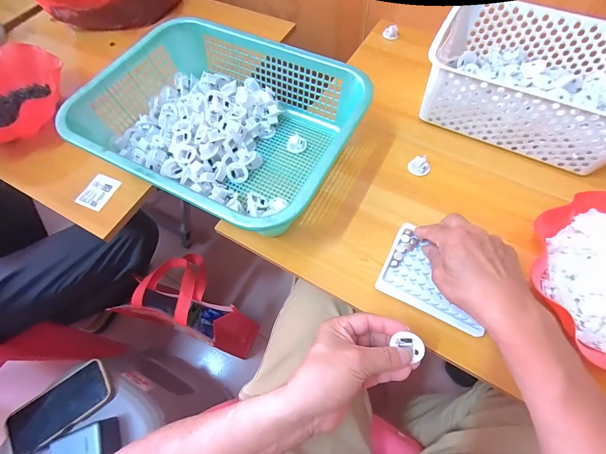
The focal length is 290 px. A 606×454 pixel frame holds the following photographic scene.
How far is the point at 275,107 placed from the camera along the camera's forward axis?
1.635 feet

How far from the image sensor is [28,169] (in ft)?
1.73

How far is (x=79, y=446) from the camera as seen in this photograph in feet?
1.48

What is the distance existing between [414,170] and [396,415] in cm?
59.9

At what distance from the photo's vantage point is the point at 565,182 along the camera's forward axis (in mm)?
460

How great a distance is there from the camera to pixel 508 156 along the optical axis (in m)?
0.47

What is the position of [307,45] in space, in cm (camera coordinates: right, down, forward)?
(1.3, -49.2, 78.8)

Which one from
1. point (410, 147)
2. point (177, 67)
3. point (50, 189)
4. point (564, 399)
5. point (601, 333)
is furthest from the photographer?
point (50, 189)

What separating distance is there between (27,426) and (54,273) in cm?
25.3

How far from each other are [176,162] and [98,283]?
329 mm

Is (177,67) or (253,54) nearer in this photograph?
(253,54)

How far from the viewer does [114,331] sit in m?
0.93

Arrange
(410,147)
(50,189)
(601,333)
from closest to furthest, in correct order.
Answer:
(601,333) → (410,147) → (50,189)

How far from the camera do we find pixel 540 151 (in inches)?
17.49

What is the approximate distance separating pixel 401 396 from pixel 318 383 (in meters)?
0.60

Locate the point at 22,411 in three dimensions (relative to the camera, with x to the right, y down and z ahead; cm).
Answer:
(-48.2, 31.7, 50.1)

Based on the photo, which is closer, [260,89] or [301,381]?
[301,381]

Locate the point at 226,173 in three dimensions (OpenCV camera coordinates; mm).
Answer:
(-120, -84, 455)

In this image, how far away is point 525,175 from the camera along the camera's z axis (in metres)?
0.47

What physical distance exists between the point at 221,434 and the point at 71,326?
2.446 feet

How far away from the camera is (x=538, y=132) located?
0.42 meters

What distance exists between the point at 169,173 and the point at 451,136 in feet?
1.51

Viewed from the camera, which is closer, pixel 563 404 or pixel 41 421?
pixel 563 404
